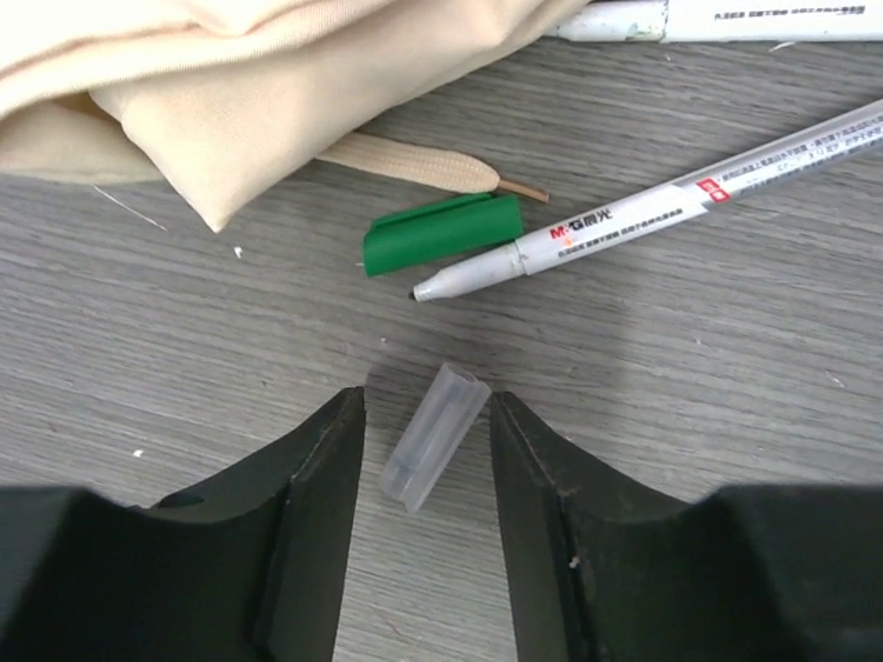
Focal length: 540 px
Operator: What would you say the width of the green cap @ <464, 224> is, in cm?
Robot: 1.4 centimeters
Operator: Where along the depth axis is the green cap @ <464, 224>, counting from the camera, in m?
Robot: 0.137 meters
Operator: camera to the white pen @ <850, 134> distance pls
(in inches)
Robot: 4.8 inches
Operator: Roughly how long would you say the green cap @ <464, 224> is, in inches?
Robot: 1.6 inches
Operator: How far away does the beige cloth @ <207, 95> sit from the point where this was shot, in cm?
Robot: 10.8 centimeters
